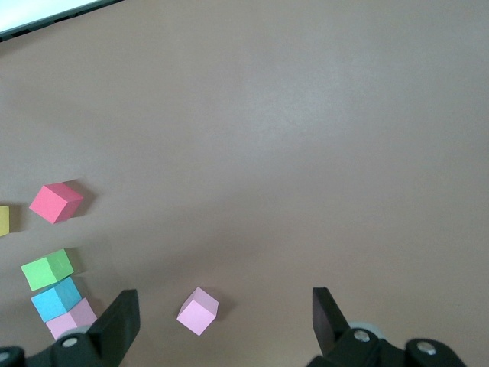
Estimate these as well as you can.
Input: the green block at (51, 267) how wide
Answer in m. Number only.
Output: 0.058
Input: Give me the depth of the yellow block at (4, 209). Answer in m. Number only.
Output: 0.653
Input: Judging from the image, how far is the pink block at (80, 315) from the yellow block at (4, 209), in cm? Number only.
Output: 29.0
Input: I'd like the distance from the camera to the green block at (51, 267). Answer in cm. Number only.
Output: 62.2
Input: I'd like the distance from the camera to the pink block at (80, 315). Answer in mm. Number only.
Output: 651
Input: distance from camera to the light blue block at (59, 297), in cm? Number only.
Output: 62.2
